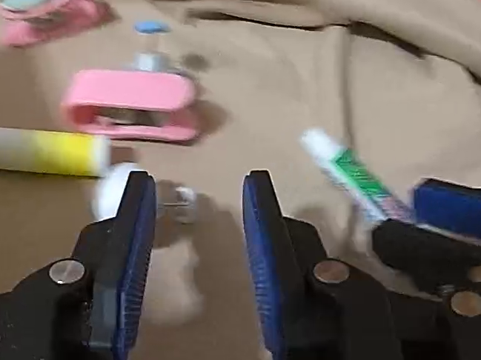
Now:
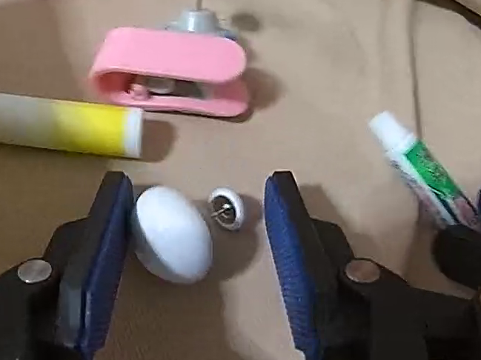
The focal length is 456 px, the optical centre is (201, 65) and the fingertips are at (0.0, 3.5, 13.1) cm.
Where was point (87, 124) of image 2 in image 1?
[62, 150]
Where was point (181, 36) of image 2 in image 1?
[139, 74]
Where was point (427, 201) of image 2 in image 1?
[356, 201]
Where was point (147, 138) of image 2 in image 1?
[112, 161]
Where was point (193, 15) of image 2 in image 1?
[148, 57]
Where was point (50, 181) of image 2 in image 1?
[32, 199]
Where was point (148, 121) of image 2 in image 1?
[112, 146]
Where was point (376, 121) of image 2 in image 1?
[307, 135]
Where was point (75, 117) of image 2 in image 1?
[52, 144]
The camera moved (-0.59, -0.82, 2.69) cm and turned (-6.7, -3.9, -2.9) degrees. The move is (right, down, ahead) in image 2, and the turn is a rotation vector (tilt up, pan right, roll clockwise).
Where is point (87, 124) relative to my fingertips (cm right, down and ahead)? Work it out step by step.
Same point in image 1: (62, 150)
Lens distortion: small
With the camera's turn undone = (62, 150) rotated by (6.7, 3.9, 2.9) degrees = (94, 89)
Parallax in y = 89 - 124 = -35 px
Pixels from centre = 89 - 65 = 24 px
Depth = (focal length * move down - pixels from centre * move ahead) / parallax = (456 * (-0.82) - 24 * 2.69) / (-35) = (-373.92 - 64.56) / (-35) = -438.48 / (-35) = 12.5 cm
Right of the camera = (x - centre x) * depth / focal length = (87 - 201) * 12.5 / 456 = -3.1 cm
Down from the camera = (y - centre y) * depth / focal length = (124 - 65) * 12.5 / 456 = 1.6 cm
From the fingertips = (right, down, depth) - fingertips = (-3.1, 1.6, 12.5) - (0.0, 3.5, 13.1) = (-3.1, -1.9, -0.6) cm
Would the fingertips close on that exact spot? no
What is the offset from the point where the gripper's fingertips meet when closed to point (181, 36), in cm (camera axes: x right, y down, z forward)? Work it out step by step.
Same point in image 1: (139, 74)
Lens distortion: small
With the camera's turn undone = (139, 74) rotated by (6.7, 3.9, 2.9) degrees = (171, 18)
Parallax in y = 18 - 36 = -18 px
Pixels from centre = 18 - 65 = -47 px
Depth = (focal length * move down - pixels from centre * move ahead) / parallax = (456 * (-0.82) - (-47) * 2.69) / (-18) = (-373.92 - (-126.43)) / (-18) = -247.49 / (-18) = 13.7 cm
Right of the camera = (x - centre x) * depth / focal length = (181 - 201) * 13.7 / 456 = -0.6 cm
Down from the camera = (y - centre y) * depth / focal length = (36 - 65) * 13.7 / 456 = -0.9 cm
From the fingertips = (right, down, depth) - fingertips = (-0.6, -0.9, 13.7) - (0.0, 3.5, 13.1) = (-0.6, -4.4, 0.6) cm
Would the fingertips close on that exact spot? no
